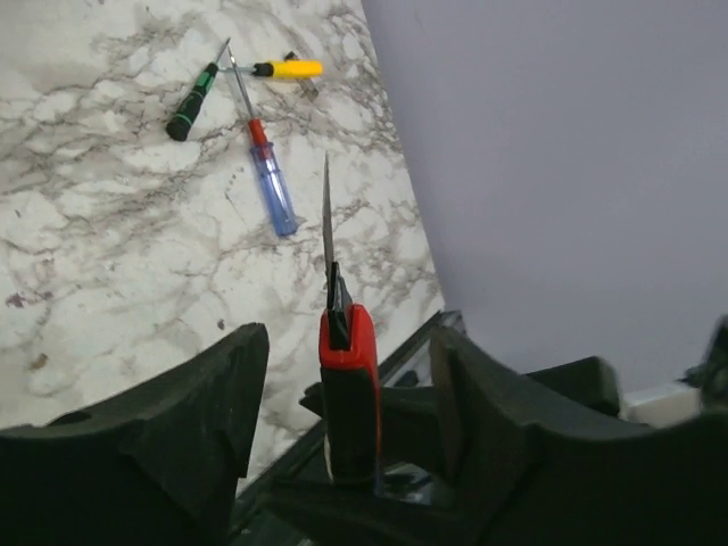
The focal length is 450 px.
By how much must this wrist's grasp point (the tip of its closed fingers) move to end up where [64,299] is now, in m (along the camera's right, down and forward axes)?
(-0.195, -0.005, 0.143)

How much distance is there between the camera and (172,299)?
1.174 ft

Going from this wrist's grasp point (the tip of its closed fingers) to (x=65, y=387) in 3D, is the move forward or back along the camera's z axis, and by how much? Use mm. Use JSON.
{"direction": "forward", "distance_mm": 136}

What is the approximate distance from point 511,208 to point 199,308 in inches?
20.42

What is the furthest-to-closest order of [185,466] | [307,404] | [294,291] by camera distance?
1. [294,291]
2. [307,404]
3. [185,466]

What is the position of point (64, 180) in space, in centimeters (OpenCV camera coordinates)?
(-20.9, -6.8, 30.4)

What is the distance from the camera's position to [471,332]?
0.810m

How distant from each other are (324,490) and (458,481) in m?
0.069

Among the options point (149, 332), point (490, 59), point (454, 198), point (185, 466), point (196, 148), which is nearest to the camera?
point (185, 466)

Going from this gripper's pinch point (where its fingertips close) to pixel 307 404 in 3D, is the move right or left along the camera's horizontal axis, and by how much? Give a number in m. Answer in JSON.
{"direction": "left", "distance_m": 0.020}

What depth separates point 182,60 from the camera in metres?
0.402

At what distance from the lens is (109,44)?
0.347 metres

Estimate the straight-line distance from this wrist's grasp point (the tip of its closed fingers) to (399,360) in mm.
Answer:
493

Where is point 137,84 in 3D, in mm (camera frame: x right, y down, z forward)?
(-189, -158, 361)

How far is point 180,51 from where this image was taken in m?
0.402

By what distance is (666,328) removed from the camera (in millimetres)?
655

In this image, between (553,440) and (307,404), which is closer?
(553,440)

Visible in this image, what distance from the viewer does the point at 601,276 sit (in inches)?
26.66

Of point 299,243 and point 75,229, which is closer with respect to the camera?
point 75,229

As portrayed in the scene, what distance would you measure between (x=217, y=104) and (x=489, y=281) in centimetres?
51.8

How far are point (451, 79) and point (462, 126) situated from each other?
7.5cm

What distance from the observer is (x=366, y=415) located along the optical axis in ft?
0.444

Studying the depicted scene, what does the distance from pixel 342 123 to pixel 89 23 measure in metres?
0.325

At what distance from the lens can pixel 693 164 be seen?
583 mm

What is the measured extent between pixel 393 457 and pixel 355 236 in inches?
15.94

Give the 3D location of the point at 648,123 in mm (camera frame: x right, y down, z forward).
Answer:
(377, -208, 592)

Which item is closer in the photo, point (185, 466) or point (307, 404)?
point (185, 466)
